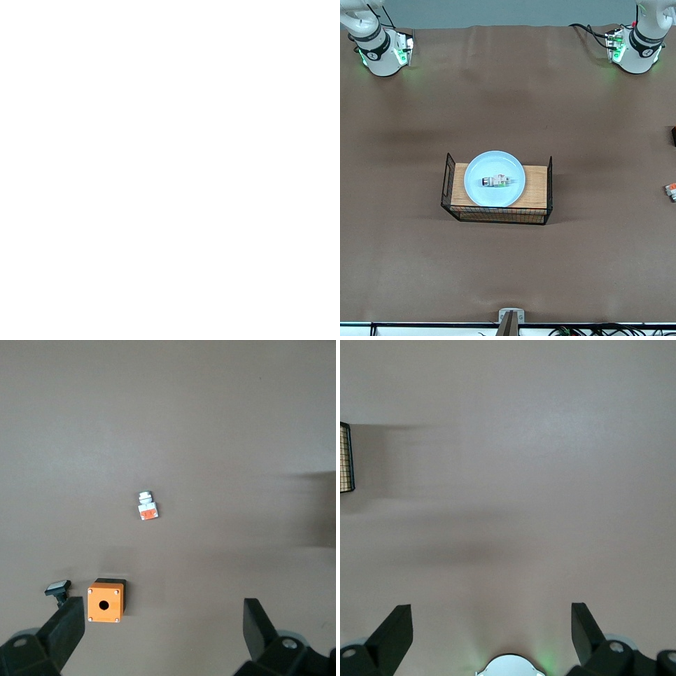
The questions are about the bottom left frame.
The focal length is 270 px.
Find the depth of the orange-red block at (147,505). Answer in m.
0.608 m.
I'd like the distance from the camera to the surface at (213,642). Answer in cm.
65.3 cm.
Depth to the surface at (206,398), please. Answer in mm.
606 mm.
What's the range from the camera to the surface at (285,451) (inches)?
23.9 in.
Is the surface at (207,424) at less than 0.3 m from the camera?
Nope.
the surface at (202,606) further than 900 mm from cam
Nope.
